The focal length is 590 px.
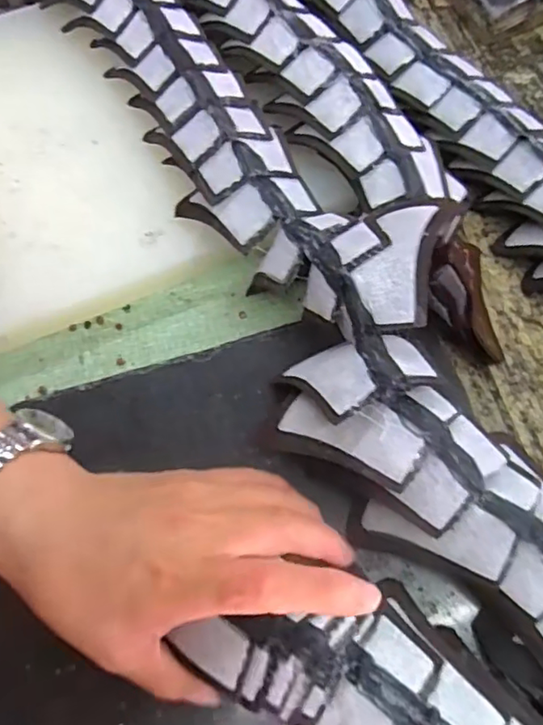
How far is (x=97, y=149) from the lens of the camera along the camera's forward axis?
1.278 ft

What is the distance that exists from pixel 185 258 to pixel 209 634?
0.22 metres

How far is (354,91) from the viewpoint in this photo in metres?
0.35

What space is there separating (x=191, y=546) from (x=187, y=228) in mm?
206

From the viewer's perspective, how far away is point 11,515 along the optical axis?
239mm

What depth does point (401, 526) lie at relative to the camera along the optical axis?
27.6 centimetres

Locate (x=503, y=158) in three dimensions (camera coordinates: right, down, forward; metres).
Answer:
(0.149, -0.131, 0.368)

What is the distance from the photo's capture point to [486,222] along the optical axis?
39.4cm

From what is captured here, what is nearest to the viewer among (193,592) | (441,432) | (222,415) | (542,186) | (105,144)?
(193,592)

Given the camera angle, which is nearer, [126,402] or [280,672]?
[280,672]

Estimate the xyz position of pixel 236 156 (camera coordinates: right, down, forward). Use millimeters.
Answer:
(-20, -118, 333)

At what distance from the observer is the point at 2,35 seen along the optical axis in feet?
1.42

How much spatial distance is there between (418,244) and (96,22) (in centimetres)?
28.3

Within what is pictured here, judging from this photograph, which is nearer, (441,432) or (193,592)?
(193,592)

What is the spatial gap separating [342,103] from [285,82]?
0.05 m

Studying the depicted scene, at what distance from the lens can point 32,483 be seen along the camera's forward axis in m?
0.25

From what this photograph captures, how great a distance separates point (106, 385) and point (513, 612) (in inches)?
9.03

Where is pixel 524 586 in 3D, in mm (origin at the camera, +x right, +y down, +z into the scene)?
(110, 97, 254)

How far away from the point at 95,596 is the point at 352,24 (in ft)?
1.30

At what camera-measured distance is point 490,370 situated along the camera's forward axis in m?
0.36

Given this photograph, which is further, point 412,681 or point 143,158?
point 143,158

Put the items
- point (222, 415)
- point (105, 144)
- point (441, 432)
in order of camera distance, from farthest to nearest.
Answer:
1. point (105, 144)
2. point (222, 415)
3. point (441, 432)

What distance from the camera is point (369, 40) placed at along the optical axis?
0.41 metres
